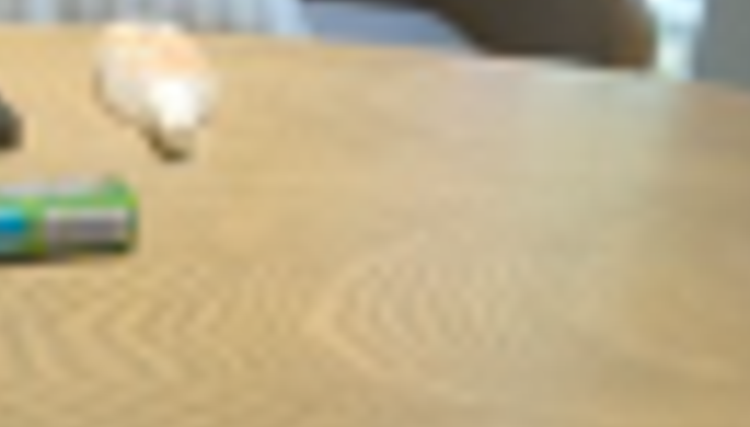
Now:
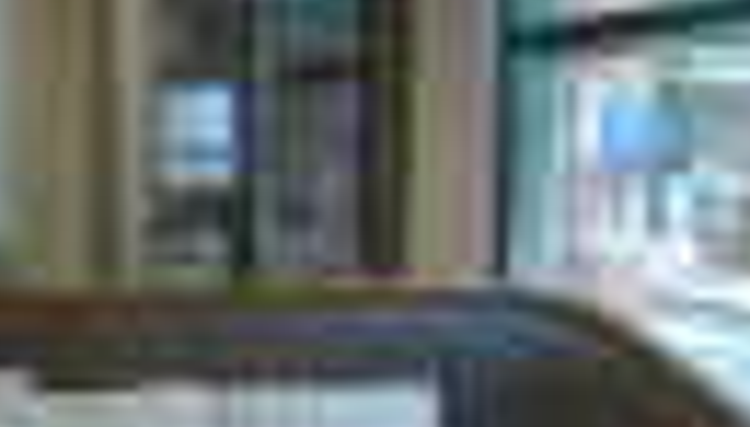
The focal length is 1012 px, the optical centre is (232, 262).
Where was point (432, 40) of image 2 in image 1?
out of view
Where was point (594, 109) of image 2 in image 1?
out of view
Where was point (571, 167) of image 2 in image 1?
out of view
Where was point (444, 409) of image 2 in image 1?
out of view
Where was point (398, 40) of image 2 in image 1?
out of view
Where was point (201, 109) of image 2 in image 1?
out of view
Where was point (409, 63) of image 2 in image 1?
out of view
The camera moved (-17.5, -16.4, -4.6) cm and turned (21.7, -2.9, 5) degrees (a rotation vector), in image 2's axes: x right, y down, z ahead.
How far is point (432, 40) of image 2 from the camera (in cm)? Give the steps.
In image 1: out of view, so can't triangulate
Depth ≈ 271.9 cm
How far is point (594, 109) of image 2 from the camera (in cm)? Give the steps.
In image 1: out of view, so can't triangulate
Depth ≈ 229.4 cm
